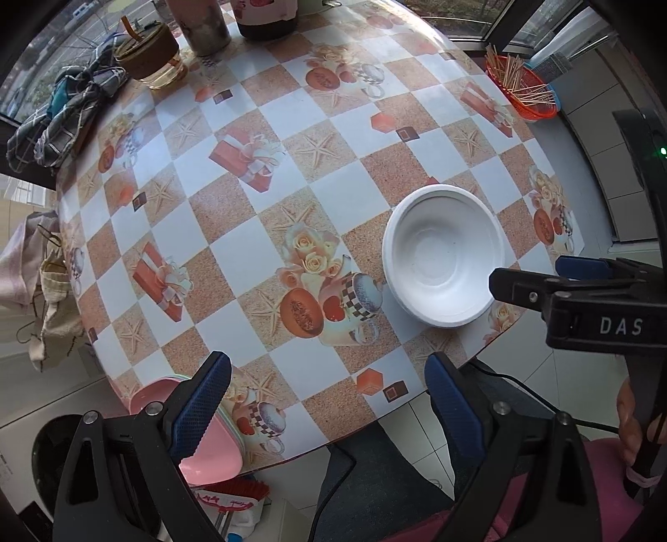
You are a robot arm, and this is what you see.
For this image, determine the depth of the surface at (414, 327).
[A] 26 centimeters
[B] 15 centimeters
[C] 9 centimeters
A
From this vantage point, how far off is the surface at (415, 414)?
[A] 8 centimeters
[B] 38 centimeters
[C] 80 centimeters
[D] 18 centimeters
C
What's the depth of the surface at (362, 161) in this frame?
[A] 9 centimeters
[B] 25 centimeters
[C] 15 centimeters
B
Does the surface at (263, 495) sit beyond the 30 centimeters mark from the camera?
[A] Yes
[B] No
A
The surface at (334, 225) is less than 40 centimeters from camera, true?
[A] No
[B] Yes
B
Estimate depth: the surface at (182, 345).
[A] 15 centimeters
[B] 6 centimeters
[C] 25 centimeters
[D] 9 centimeters
C
Estimate the distance between the camera and the surface at (492, 257).
[A] 35 centimeters
[B] 14 centimeters
[C] 22 centimeters
[D] 57 centimeters
C
